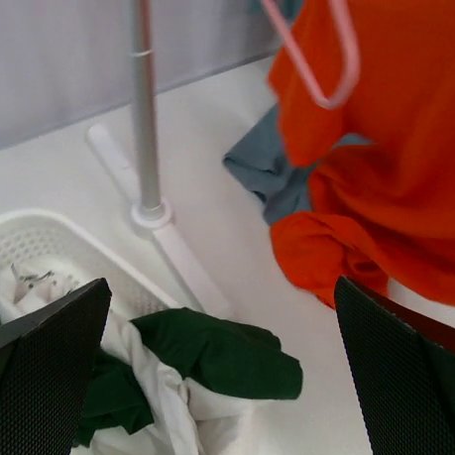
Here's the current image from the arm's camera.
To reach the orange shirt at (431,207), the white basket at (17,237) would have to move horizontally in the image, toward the right.
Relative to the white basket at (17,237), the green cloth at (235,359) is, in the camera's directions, 25.0 centimeters to the right, 10.6 centimeters down and 11.2 centimeters back.
